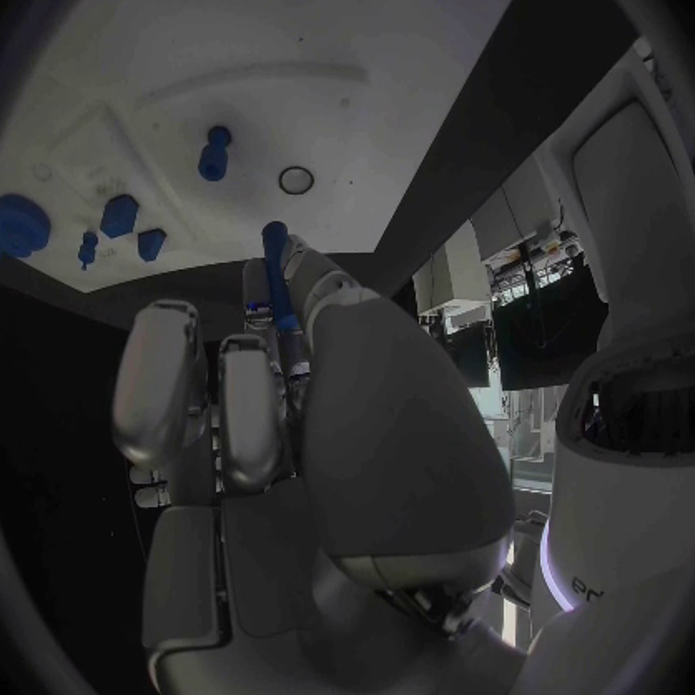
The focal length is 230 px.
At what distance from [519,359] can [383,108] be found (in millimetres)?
1213

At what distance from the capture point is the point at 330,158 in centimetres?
11.4

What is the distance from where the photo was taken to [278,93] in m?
0.071

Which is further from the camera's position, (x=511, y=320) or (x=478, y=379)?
(x=478, y=379)

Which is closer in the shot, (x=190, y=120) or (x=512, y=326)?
(x=190, y=120)

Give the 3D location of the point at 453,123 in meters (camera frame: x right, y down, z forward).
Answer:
(0.065, -0.107, 0.100)

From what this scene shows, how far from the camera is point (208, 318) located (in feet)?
1.225

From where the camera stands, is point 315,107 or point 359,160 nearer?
point 315,107

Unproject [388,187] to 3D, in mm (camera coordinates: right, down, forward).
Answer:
(32, -97, 151)

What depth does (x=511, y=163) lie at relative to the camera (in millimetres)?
127

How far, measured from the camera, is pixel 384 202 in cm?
16.7

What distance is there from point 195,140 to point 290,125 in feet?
0.164

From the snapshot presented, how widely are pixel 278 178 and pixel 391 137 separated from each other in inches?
2.83

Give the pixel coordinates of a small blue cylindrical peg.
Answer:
(276, 273)

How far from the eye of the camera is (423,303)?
1.733m

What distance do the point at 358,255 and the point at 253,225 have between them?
13.1 cm

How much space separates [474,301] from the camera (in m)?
1.570

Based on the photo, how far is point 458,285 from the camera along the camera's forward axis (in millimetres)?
1485
